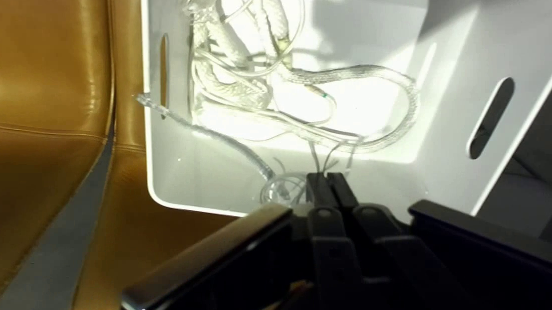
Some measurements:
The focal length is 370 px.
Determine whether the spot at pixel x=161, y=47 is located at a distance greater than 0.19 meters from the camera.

yes

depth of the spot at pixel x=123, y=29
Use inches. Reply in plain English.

Measured from the camera, the spot at pixel x=123, y=29 is 18.4 inches away.

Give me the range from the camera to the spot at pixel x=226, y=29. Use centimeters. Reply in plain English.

In this image, the depth of the spot at pixel x=226, y=29 is roughly 47.1 centimeters.

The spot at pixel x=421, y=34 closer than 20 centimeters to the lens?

no

